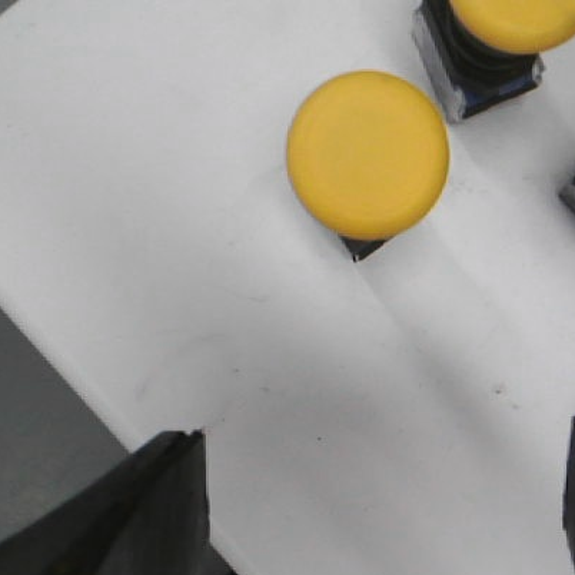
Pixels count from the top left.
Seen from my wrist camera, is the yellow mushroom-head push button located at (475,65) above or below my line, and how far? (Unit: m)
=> It's 0.068 m up.
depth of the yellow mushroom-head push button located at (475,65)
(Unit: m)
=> Around 0.200 m.
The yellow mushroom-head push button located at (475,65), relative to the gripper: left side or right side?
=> Should be right.
